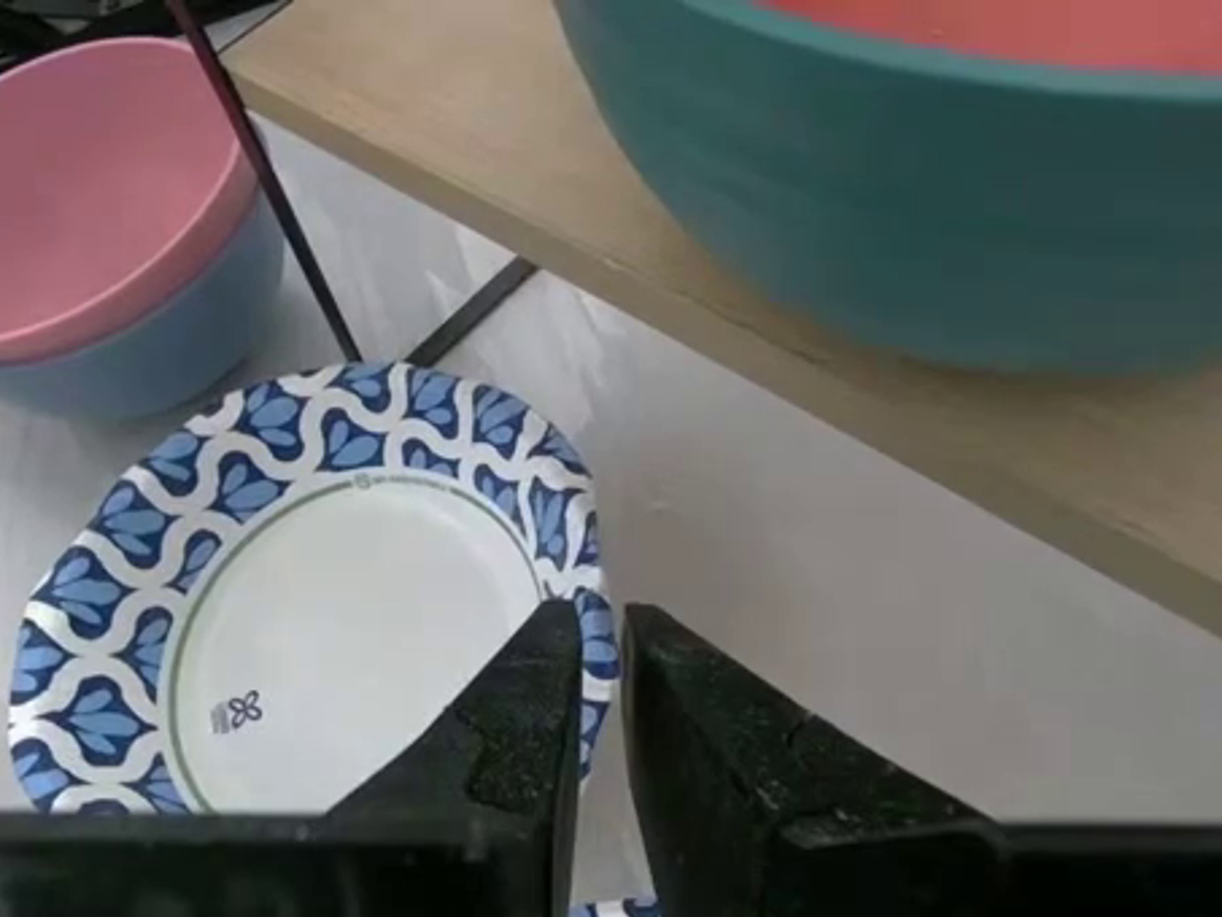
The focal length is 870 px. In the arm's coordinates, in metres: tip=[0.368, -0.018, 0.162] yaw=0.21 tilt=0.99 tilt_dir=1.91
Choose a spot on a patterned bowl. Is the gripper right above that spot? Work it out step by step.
Patterned bowl: pixel (308, 581)
Where the gripper would land: (677, 893)
Offset right in the image ≈ -0.117 m
Offset up in the image ≈ 0.102 m
Image right, in the arm's axes = (cos(yaw), sin(yaw)) = (cos(0.21), sin(0.21)) = (0.978, 0.208)
Image up, in the arm's axes = (-sin(yaw), cos(yaw)) = (-0.208, 0.978)
Move = offset right * image right + offset up * image up = -0.117 * (0.978, 0.208) + 0.102 * (-0.208, 0.978) = (-0.136, 0.075) m
Goal = tip + move = (0.368, -0.018) + (-0.136, 0.075) = (0.232, 0.057) m
Distance to move = sqrt((-0.136)^2 + 0.075^2) = 0.155 m
Lined up (within 0.02 m)? 0.155 >= 0.02, so no
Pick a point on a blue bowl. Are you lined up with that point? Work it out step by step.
Blue bowl: pixel (147, 338)
Where the gripper would land: (677, 893)
Offset right in the image ≈ -0.160 m
Offset up in the image ≈ 0.165 m
Image right, in the arm's axes = (cos(yaw), sin(yaw)) = (cos(0.21), sin(0.21)) = (0.978, 0.208)
Image up, in the arm's axes = (-sin(yaw), cos(yaw)) = (-0.208, 0.978)
Move = offset right * image right + offset up * image up = -0.160 * (0.978, 0.208) + 0.165 * (-0.208, 0.978) = (-0.191, 0.128) m
Goal = tip + move = (0.368, -0.018) + (-0.191, 0.128) = (0.177, 0.110) m
Distance to move = sqrt((-0.191)^2 + 0.128^2) = 0.230 m
Lined up (within 0.02 m)? 0.230 >= 0.02, so no
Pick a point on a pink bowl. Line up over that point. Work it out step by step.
Pink bowl: pixel (52, 195)
Where the gripper would land: (677, 893)
Offset right in the image ≈ -0.233 m
Offset up in the image ≈ 0.264 m
Image right, in the arm's axes = (cos(yaw), sin(yaw)) = (cos(0.21), sin(0.21)) = (0.978, 0.208)
Image up, in the arm's axes = (-sin(yaw), cos(yaw)) = (-0.208, 0.978)
Move = offset right * image right + offset up * image up = -0.233 * (0.978, 0.208) + 0.264 * (-0.208, 0.978) = (-0.283, 0.210) m
Goal = tip + move = (0.368, -0.018) + (-0.283, 0.210) = (0.085, 0.192) m
Distance to move = sqrt((-0.283)^2 + 0.210^2) = 0.352 m
Lined up before the move (within 0.02 m)? 0.352 >= 0.02, so no
